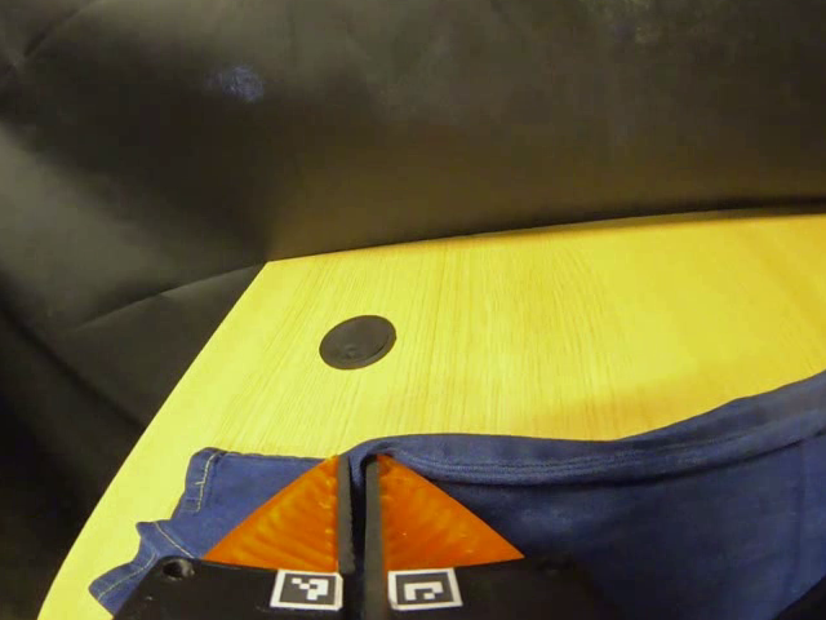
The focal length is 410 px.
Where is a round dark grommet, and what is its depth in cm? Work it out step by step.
Pixel: (356, 341)
Opposite edges: (322, 360), (392, 325)
Span in the image = √((392 − 322)² + (360 − 325)²) = 78 px
Physical span ≈ 5.4 cm
Depth = focal length × physical span ÷ span in the image = 410 × 5.4 ÷ 78 = 28.4 cm
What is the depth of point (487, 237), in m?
0.344
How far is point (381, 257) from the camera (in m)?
0.358
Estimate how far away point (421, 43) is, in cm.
22.8
